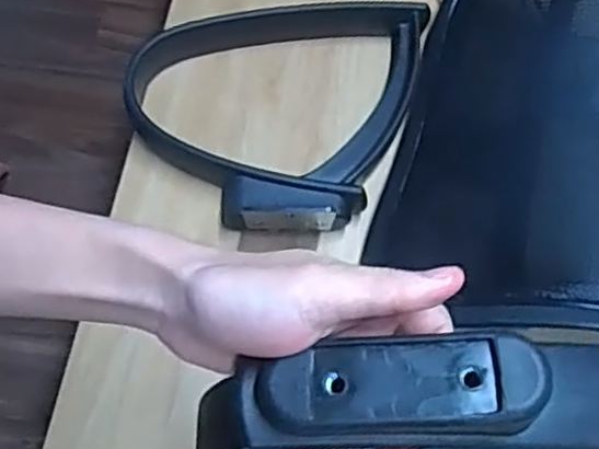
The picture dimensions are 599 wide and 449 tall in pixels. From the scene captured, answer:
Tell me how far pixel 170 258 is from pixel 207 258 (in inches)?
0.66

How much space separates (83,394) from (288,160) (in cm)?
27.8

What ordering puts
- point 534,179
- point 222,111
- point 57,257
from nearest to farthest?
point 57,257 → point 534,179 → point 222,111

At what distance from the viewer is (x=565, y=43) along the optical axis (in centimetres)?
73.9

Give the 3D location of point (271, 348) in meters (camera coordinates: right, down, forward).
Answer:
(-0.011, 0.049, 0.299)

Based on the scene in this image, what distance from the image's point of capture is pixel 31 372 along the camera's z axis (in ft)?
4.705

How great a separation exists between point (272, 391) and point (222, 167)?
1.362 feet

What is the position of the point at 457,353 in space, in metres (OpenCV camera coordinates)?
(0.063, 0.050, 0.296)

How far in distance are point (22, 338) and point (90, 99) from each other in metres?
0.562

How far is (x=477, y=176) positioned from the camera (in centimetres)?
68.4

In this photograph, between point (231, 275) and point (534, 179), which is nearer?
point (231, 275)

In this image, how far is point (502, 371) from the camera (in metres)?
0.286

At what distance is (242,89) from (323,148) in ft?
0.388

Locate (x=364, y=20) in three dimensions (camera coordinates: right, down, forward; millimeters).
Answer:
(69, -217, 770)

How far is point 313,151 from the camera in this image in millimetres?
719

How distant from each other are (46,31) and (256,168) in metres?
1.314

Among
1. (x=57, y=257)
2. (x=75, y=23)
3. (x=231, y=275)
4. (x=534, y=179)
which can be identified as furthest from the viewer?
(x=75, y=23)

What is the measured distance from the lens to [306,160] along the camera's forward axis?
0.714 meters

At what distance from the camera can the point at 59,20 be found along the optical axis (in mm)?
1813

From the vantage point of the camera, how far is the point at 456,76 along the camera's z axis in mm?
746

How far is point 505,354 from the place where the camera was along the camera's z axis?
0.287 metres
